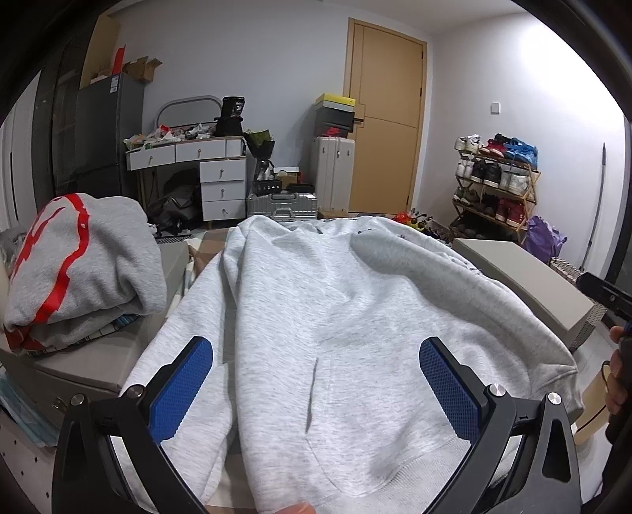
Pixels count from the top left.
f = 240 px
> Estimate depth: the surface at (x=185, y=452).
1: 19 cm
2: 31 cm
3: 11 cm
3
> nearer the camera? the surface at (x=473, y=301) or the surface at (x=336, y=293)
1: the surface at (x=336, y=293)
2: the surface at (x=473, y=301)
2
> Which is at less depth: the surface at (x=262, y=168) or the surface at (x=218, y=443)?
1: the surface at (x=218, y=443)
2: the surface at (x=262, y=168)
1
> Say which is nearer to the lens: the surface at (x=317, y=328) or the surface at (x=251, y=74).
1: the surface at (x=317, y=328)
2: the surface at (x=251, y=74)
1
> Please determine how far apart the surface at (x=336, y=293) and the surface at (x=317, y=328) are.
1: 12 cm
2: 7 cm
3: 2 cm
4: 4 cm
2
